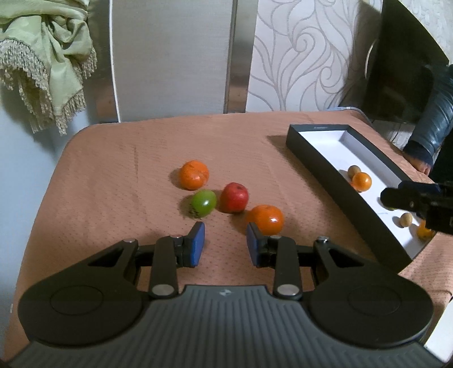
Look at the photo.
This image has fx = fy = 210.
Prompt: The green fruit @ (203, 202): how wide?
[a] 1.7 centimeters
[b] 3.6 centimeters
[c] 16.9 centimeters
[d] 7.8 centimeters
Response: b

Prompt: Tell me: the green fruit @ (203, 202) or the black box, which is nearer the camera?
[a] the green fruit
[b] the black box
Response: a

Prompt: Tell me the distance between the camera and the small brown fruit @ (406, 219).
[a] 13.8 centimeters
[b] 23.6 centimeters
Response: b

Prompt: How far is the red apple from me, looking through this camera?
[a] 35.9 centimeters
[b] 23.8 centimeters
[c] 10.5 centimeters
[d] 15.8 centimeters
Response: b

